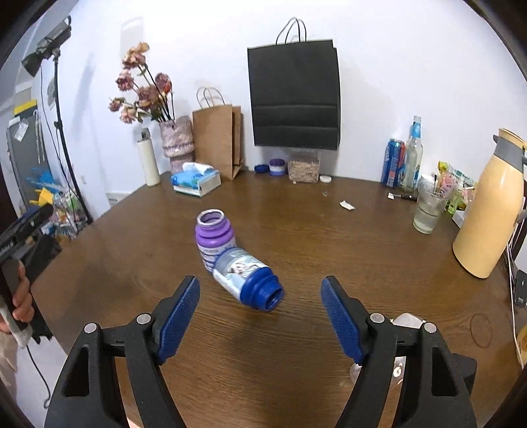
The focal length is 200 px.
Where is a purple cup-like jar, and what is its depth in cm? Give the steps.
Pixel: (216, 237)
Endpoints: (197, 245), (234, 232)
Apparent size = sqrt((234 - 197)^2 + (245 - 232)^2) = 39 px
Physical size: about 6.1 cm
Distance = focal length * physical size / apparent size = 200 * 6.1 / 39 = 31.3 cm
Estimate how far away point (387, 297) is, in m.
0.261
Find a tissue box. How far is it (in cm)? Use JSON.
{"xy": [196, 181], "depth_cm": 56.5}
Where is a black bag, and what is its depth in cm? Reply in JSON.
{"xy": [295, 95], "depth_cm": 46.3}
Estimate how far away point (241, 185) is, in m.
0.637
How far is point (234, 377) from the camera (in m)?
0.190
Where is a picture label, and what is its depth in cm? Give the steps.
Pixel: (245, 273)
Endpoints: (224, 288), (251, 255)
Apparent size = sqrt((251 - 224)^2 + (288 - 255)^2) = 43 px
Physical size: about 5.9 cm
Distance = focal length * physical size / apparent size = 200 * 5.9 / 43 = 27.4 cm
